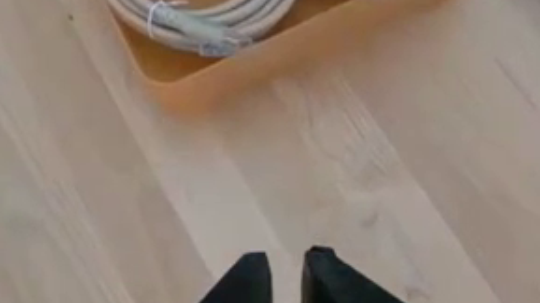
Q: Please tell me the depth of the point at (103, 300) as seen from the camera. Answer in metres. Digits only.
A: 0.350
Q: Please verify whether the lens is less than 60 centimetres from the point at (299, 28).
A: yep
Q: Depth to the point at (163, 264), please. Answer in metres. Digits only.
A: 0.360
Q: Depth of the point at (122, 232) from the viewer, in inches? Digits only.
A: 14.4
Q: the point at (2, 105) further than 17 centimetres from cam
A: yep
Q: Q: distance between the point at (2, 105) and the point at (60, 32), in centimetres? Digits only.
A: 6.5
